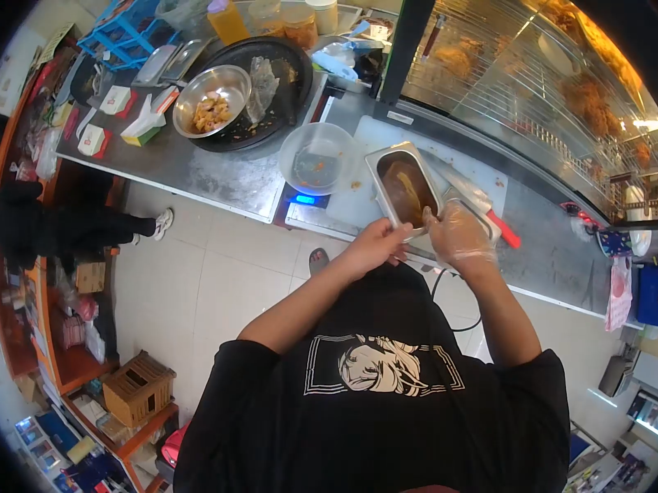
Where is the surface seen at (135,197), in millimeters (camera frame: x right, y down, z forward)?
(-1362, -335, 1379)

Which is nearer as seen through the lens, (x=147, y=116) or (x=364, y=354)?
(x=364, y=354)

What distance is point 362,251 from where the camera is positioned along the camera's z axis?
1.356 feet

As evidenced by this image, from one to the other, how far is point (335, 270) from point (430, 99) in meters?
0.424

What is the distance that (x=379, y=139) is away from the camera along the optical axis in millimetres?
584

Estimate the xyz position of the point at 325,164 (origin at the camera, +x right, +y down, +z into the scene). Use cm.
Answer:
(-0.9, -19.5, 58.2)

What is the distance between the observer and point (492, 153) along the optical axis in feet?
1.852

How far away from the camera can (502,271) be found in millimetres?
558

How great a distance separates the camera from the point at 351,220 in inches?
23.46

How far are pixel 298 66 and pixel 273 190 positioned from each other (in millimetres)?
336

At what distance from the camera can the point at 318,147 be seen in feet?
1.899

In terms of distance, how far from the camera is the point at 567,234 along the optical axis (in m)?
0.539

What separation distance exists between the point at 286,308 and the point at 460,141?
1.940ft

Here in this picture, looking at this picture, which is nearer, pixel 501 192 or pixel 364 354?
pixel 364 354

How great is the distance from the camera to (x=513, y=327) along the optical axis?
28.9 centimetres

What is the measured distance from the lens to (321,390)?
0.678 feet

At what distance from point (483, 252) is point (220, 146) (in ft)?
2.003

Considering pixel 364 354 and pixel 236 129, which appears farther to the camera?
pixel 236 129

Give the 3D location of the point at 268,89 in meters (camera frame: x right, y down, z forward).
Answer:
(-0.143, -0.360, 0.494)

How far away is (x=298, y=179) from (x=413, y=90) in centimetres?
33.6

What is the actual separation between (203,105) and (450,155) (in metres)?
0.671
